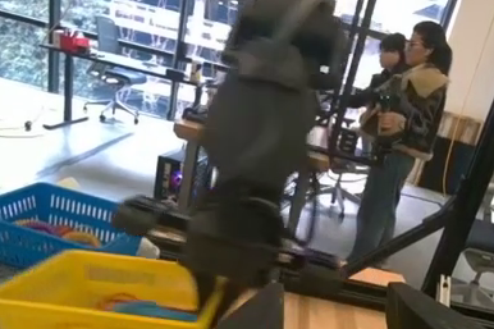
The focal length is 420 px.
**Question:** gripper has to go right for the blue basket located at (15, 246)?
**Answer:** No.

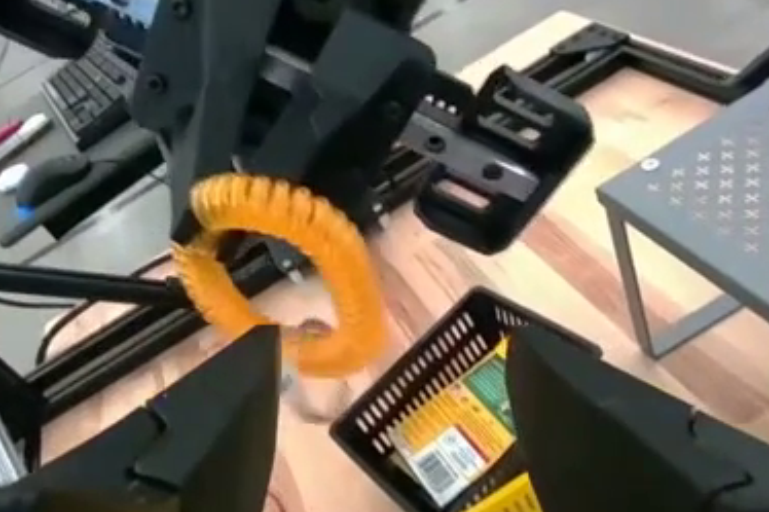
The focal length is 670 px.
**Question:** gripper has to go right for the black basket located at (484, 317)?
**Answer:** Yes.

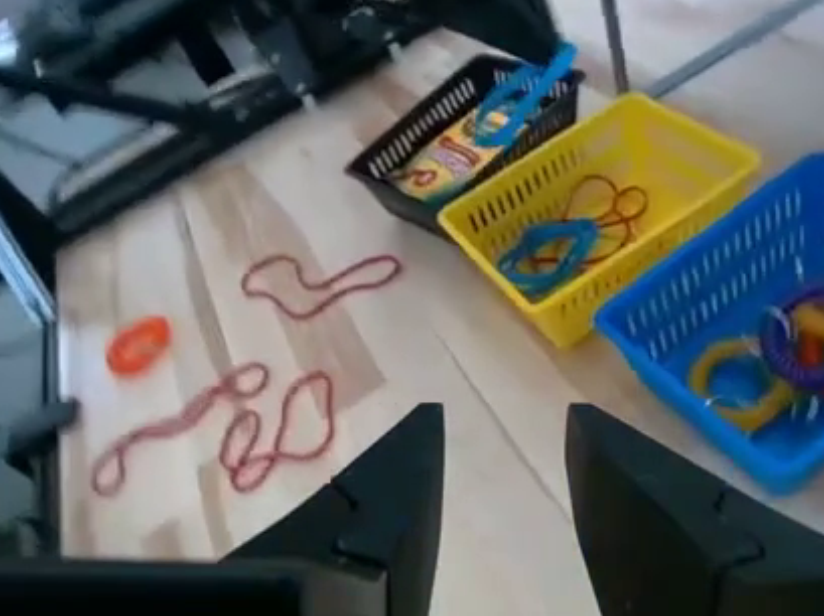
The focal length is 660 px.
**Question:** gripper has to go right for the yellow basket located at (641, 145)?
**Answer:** Yes.

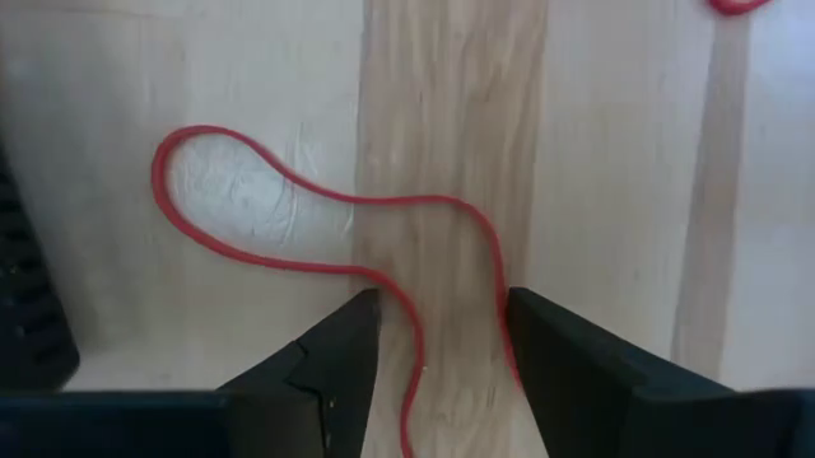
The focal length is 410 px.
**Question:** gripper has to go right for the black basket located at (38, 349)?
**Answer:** No.

